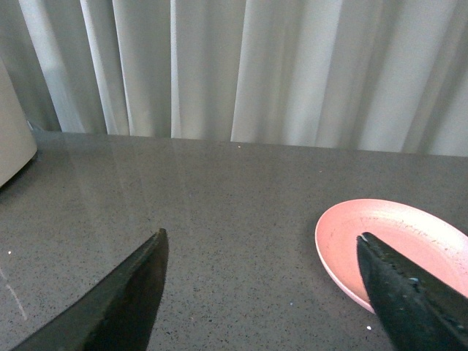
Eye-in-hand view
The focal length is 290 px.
[request] Is the plate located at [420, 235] to the gripper's left or to its right?
[reply] right
[request] fingertips to the plate, forward component along the tool axis only?
[reply] about 26 centimeters
